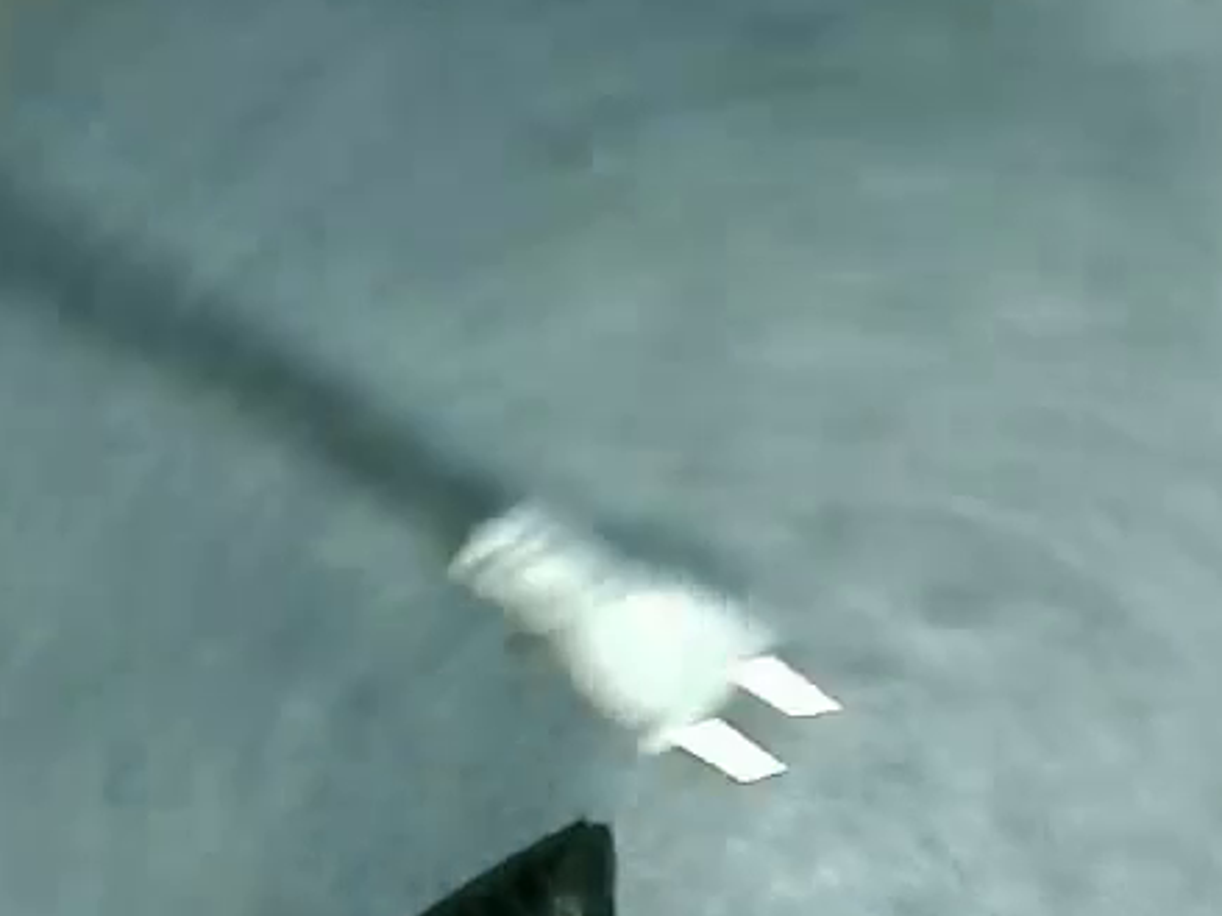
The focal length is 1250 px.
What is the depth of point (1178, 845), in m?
0.198
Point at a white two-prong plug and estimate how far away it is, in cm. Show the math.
Position in the image: (661, 650)
Endpoints: (588, 697), (689, 582)
Apparent size = sqrt((689 - 588)^2 + (697 - 582)^2) = 153 px
Actual size: about 2.3 cm
Distance = focal length * actual size / apparent size = 1250 * 2.3 / 153 = 18.8 cm
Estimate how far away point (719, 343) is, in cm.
17.2
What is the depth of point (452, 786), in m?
0.190
